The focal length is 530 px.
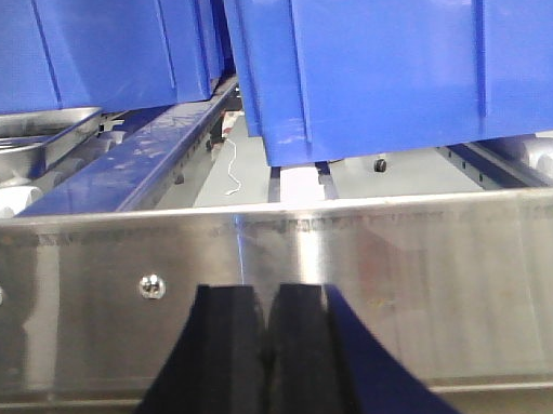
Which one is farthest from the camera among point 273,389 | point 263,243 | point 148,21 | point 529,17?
point 148,21

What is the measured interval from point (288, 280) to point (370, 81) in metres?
0.15

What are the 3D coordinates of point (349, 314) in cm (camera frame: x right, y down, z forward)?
(1.4, 2.1, 10.5)

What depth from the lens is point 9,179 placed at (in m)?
0.41

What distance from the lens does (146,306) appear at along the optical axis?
202 millimetres

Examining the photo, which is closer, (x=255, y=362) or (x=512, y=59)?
(x=255, y=362)

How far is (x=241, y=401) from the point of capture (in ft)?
0.26

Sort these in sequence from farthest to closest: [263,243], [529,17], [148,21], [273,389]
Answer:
1. [148,21]
2. [529,17]
3. [263,243]
4. [273,389]

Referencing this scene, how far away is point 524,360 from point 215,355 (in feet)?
0.52

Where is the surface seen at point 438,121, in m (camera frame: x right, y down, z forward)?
(0.097, -0.051, 0.320)

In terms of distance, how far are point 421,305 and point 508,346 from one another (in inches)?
1.41

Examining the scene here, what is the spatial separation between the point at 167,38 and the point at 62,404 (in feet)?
1.09

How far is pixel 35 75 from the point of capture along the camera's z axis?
1.524 ft

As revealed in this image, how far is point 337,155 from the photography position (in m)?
0.33

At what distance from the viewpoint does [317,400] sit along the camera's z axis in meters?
0.08

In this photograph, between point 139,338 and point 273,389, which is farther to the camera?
point 139,338

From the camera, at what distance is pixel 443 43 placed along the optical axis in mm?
303

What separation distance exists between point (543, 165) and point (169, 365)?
28.8cm

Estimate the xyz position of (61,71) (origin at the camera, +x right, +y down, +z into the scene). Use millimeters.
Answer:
(-190, -120, 465)

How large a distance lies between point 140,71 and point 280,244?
1.047ft

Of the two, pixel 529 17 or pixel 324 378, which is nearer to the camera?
pixel 324 378

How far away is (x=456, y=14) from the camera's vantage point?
29.7cm

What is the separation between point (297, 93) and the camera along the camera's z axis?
1.033ft
